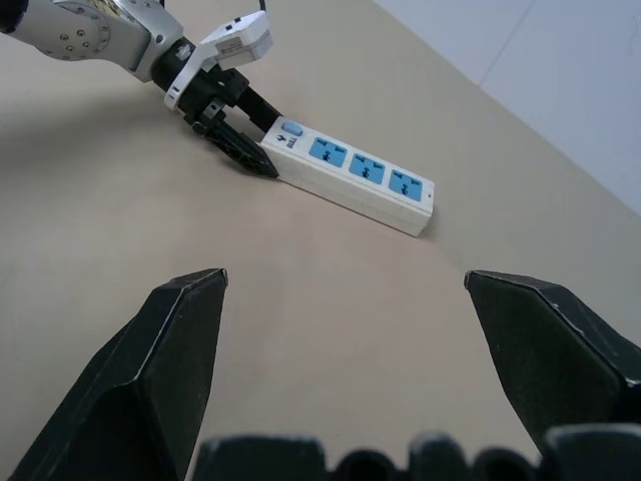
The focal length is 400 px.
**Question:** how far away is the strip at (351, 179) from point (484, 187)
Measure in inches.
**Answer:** 8.8 inches

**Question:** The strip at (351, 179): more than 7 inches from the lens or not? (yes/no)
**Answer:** Yes

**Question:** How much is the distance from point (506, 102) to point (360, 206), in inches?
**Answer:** 16.1 inches

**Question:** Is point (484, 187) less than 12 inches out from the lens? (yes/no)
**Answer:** No

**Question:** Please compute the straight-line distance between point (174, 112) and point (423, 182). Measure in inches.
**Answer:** 10.5 inches

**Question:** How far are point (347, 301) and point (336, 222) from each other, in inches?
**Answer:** 3.5 inches

